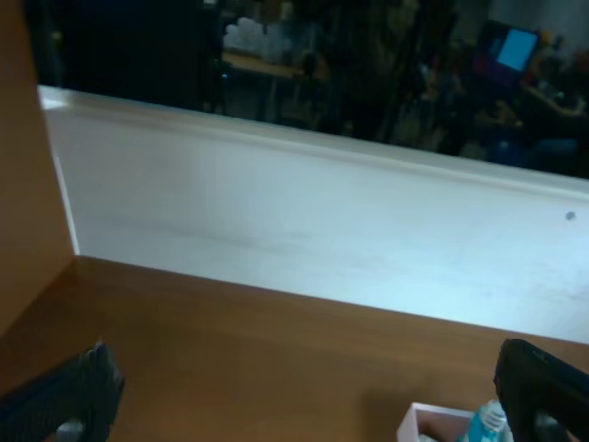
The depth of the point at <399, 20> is 27.0 in.
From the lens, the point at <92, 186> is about 34.5 in away.
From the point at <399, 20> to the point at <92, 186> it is 27.7 in.
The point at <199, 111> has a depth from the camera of 31.9 in.
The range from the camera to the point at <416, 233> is 32.6 in.
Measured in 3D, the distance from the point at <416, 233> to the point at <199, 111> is 20.2 in.
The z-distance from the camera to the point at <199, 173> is 32.5 in.
